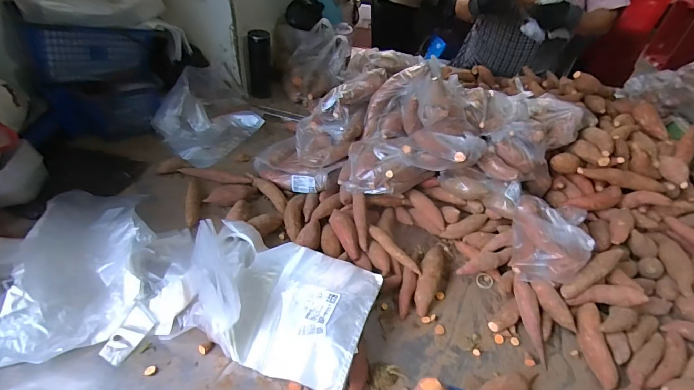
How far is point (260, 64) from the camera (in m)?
1.079
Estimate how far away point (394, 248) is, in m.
0.698
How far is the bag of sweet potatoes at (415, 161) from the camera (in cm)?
74.5
